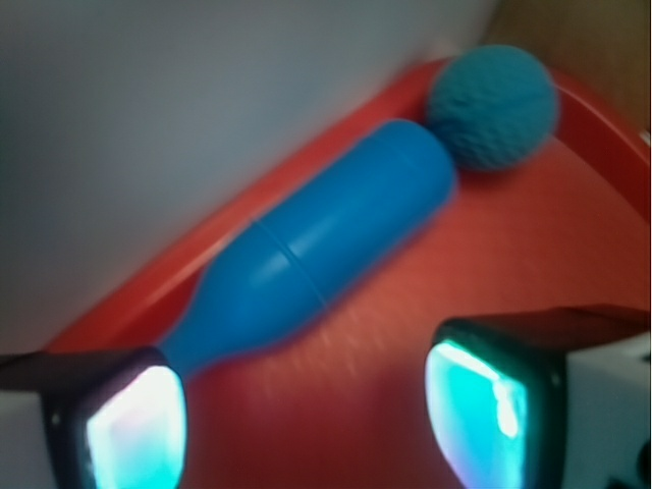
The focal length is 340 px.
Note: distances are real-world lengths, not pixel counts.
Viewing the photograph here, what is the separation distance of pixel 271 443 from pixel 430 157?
3.82 inches

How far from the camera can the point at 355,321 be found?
10.7 centimetres

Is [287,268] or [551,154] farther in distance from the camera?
[551,154]

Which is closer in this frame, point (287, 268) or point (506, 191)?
point (287, 268)

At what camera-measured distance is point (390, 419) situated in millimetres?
98

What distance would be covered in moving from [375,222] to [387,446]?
0.07 meters

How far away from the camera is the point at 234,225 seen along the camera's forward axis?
100 millimetres

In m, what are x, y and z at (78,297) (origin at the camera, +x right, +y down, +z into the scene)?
(-0.063, 0.013, 0.089)

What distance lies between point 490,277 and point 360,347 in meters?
0.05

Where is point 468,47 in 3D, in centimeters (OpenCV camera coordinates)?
(6.7, -8.6, 13.6)

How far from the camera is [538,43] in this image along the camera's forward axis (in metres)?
0.12

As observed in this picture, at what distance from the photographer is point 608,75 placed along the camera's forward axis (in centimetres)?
11.1

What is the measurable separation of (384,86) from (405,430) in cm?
11.4

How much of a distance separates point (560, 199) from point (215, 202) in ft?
0.41

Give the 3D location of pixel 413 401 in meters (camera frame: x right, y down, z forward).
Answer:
(0.031, 0.046, 0.100)

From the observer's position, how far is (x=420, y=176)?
99 millimetres

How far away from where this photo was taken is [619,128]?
11.4 centimetres

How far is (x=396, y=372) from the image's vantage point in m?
0.10

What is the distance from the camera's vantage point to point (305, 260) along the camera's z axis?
0.295ft
